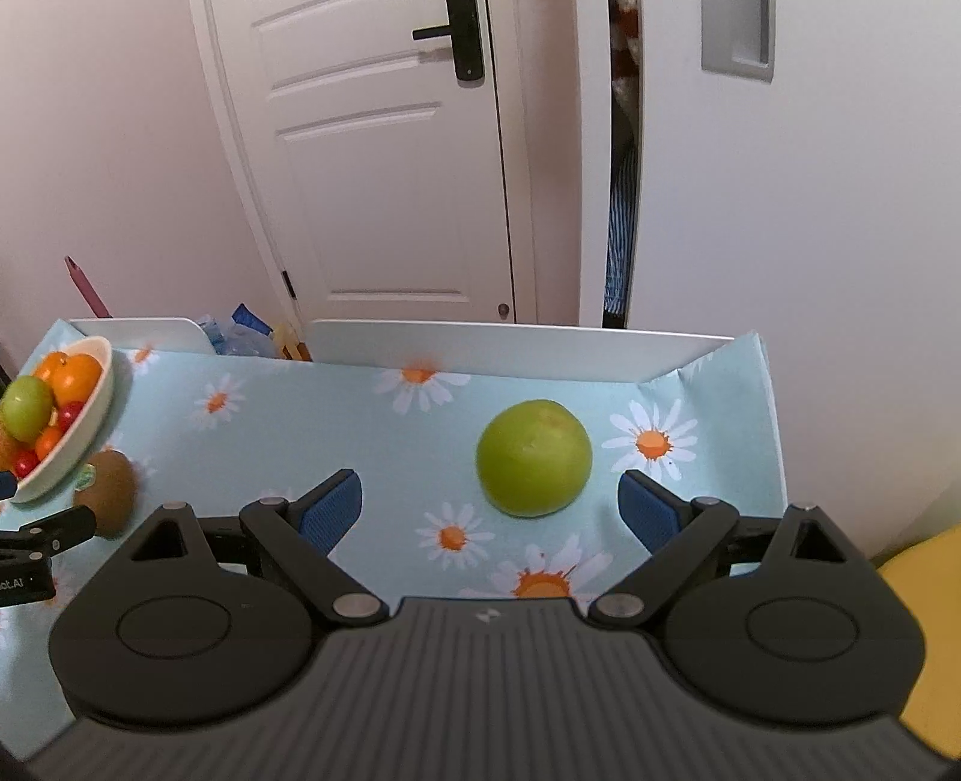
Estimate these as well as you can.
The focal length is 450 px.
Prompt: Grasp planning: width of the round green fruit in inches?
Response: about 2.2 inches

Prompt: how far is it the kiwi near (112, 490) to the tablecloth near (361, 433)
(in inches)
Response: about 6.9 inches

